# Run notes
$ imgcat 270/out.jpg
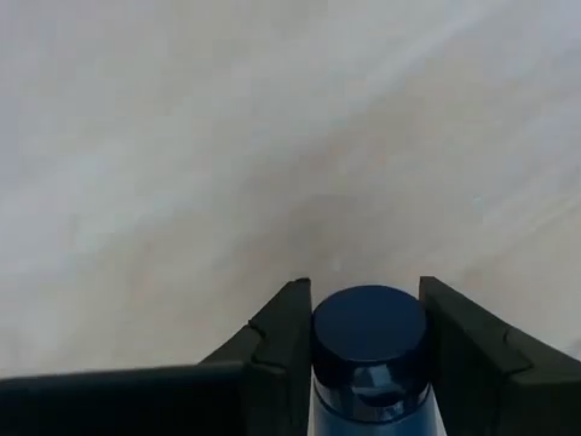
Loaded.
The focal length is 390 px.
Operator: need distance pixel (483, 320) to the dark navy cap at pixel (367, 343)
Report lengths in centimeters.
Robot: 2.6 centimeters
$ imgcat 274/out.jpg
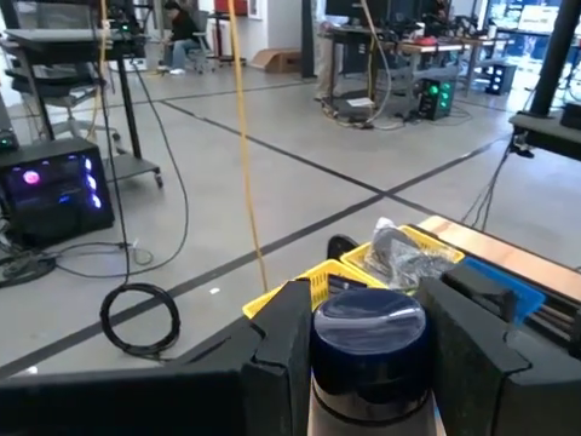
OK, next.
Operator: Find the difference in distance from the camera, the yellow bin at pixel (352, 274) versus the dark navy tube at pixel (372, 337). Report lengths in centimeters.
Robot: 41.6 centimeters
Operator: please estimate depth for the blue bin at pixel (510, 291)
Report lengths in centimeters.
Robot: 18.3 centimeters
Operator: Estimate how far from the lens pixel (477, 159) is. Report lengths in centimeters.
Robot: 334.1 centimeters
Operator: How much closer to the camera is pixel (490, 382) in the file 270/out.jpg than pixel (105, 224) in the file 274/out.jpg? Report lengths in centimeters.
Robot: 227.9 centimeters
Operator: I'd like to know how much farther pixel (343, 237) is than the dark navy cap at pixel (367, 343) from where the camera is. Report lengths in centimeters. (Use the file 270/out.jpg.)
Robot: 3.3 centimeters
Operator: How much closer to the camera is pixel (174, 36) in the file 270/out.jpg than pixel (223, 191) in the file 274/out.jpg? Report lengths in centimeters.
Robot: 263.4 centimeters
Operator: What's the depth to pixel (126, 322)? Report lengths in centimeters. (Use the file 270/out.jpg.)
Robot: 12.5 centimeters
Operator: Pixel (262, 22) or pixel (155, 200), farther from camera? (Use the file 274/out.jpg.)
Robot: Pixel (262, 22)
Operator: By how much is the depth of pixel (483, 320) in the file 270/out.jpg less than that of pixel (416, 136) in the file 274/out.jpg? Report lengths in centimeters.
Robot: 381.7 centimeters
